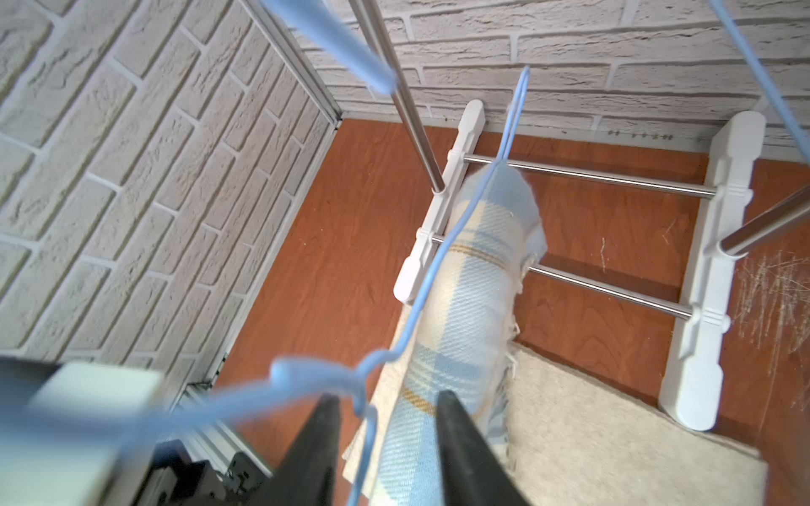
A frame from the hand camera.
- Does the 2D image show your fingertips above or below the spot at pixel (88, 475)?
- Above.
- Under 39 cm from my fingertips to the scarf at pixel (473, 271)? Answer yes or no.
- Yes.
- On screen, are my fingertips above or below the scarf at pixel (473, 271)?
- Below.
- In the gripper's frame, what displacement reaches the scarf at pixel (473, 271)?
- Right: 6.8 cm, down: 3.4 cm and forward: 14.3 cm.
